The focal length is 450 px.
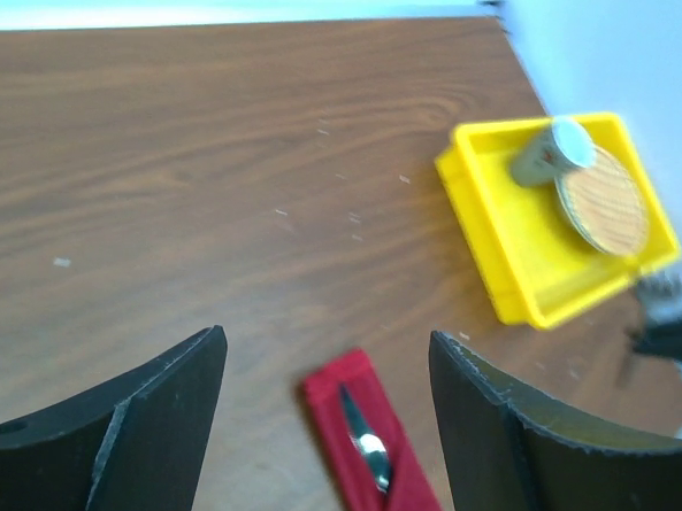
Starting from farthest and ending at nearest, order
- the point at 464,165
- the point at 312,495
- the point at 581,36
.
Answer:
the point at 581,36 → the point at 464,165 → the point at 312,495

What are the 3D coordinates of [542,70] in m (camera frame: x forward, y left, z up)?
(0.777, -0.351, 0.323)

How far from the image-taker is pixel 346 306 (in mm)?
447

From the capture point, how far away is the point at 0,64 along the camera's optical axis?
37.1 cm

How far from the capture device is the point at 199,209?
0.409 m

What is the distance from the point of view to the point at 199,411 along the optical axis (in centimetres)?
12.1

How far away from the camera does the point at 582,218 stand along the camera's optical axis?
1.990 ft

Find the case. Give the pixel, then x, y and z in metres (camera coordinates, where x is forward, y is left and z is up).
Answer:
[323,392], at (0.390, 0.015, -0.120)

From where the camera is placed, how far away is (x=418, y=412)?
446 mm

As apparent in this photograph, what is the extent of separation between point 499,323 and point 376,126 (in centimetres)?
27.9

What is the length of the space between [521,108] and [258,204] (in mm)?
478

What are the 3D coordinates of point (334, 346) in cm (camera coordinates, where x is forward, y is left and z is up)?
(42.7, 0.7, -8.7)

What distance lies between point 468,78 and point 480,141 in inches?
5.77

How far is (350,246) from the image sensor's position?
0.470 meters

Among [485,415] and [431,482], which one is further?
[431,482]

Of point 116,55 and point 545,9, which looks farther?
point 545,9

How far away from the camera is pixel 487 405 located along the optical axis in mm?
86

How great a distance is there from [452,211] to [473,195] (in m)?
0.041
